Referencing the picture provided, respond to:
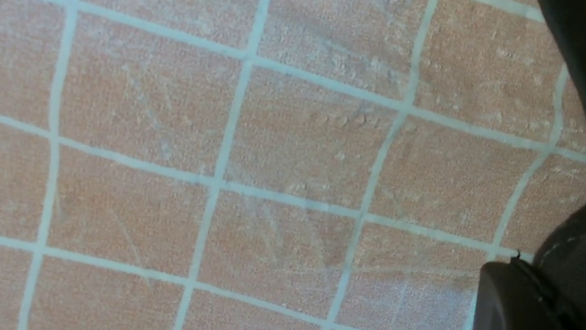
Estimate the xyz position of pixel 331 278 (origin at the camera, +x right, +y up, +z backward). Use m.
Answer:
(0.013, -0.038, -0.183)

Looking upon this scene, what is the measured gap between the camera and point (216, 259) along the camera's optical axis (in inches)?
7.07

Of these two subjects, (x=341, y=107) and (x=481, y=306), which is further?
(x=341, y=107)

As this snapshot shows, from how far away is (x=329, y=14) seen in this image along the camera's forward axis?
0.163 metres

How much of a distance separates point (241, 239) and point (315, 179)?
3.1 centimetres

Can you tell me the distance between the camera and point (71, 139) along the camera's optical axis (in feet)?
0.552

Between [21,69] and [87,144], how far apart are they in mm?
27

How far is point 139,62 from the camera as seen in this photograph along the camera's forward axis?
6.45 inches

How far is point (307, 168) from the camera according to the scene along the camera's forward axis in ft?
0.571

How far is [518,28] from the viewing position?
0.166 metres

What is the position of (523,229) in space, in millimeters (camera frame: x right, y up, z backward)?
(78, -22, -182)

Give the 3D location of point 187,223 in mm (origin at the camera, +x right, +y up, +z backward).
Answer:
(-33, -19, -176)

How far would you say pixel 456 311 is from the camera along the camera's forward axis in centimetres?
18.8

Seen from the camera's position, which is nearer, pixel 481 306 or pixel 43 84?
pixel 481 306

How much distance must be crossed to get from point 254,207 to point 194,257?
0.026 metres

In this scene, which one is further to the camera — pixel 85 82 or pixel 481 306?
pixel 85 82

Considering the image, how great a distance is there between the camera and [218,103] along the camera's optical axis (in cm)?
16.8

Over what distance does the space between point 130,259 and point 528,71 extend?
0.460 ft

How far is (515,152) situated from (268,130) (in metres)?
0.081

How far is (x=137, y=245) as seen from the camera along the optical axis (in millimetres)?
177

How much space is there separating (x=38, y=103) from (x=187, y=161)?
4.6 cm
